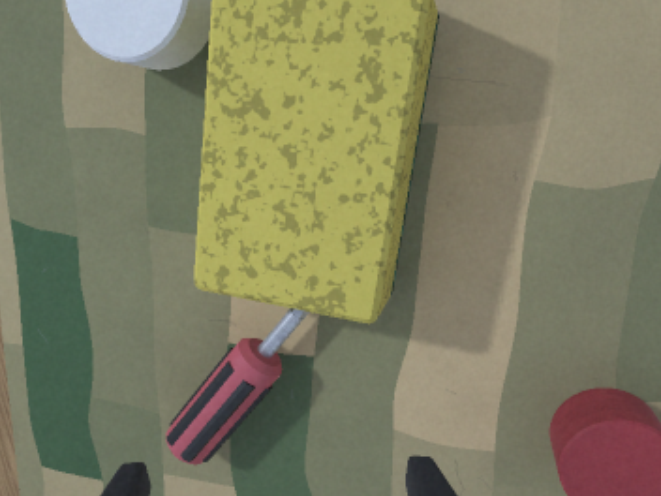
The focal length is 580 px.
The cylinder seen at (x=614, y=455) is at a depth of 194 millimeters.
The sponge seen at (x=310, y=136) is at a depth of 190 millimeters.
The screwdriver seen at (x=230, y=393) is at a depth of 232 millimeters.
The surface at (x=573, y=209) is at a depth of 214 millimeters.
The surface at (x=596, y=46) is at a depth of 205 millimeters.
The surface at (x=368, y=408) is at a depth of 244 millimeters.
